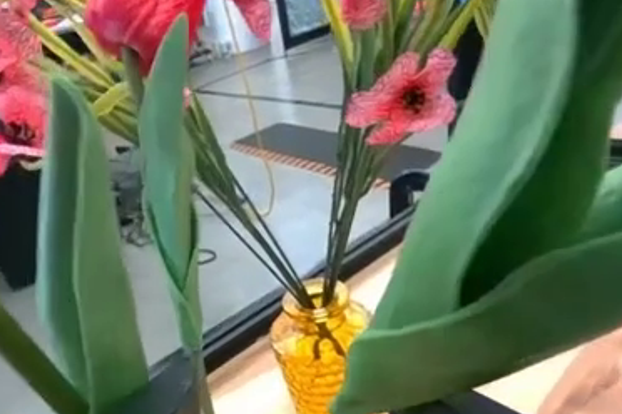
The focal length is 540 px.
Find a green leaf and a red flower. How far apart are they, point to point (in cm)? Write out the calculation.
Green leaf: at (84, 284), depth ≈ 8.1 cm
Red flower: at (407, 104), depth ≈ 17.1 cm
Offset across the image ≈ 9.5 cm
Depth offset = 17.1 − 8.1 = 9.0 cm
Total distance = √(offset across the image² + depth offset²) = √(9.5² + 9.0²) = 13.1 cm
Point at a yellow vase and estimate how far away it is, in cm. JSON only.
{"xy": [315, 333], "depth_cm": 35.0}
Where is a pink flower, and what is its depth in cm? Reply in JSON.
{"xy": [355, 17], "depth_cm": 18.1}
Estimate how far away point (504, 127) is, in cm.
6.9
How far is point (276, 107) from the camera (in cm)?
414.7
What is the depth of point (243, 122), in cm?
395.0
